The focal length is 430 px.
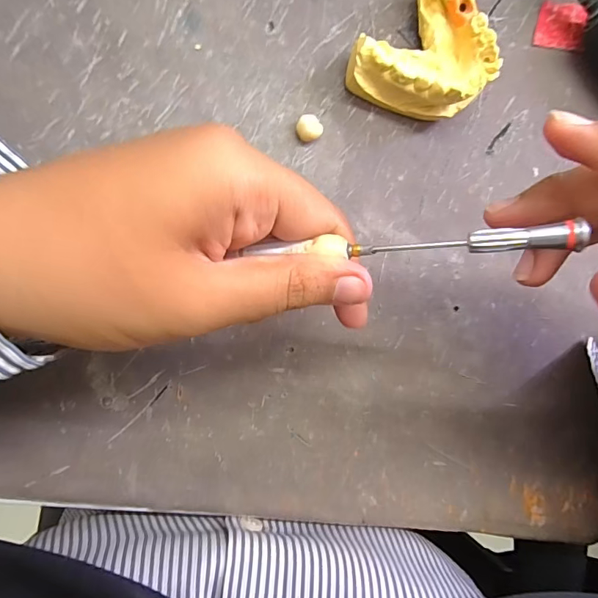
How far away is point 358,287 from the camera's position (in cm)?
13.5

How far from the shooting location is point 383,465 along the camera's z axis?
0.213 metres

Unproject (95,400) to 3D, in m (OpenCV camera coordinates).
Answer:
(-0.091, 0.046, 0.191)

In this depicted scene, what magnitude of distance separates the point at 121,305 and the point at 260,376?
0.342 feet

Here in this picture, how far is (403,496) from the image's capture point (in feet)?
0.707

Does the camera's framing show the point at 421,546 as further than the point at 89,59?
Yes

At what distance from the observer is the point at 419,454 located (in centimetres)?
21.6

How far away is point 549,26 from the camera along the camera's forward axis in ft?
0.717

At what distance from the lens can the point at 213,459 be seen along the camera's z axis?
0.200 meters

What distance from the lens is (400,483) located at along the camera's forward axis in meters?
0.215

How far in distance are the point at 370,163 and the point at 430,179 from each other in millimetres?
30

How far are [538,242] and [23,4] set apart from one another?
0.216 meters

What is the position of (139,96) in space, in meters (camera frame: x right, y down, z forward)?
(-0.069, -0.087, 0.192)

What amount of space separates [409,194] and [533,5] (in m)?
0.110

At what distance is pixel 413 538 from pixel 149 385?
17.2cm

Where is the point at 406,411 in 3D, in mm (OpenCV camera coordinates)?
(54, 57, 214)

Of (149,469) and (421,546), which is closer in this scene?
(149,469)

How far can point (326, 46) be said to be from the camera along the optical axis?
0.203 metres

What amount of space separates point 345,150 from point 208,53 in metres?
0.073

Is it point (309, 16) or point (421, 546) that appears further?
point (421, 546)

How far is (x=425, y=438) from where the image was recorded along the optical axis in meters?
0.216
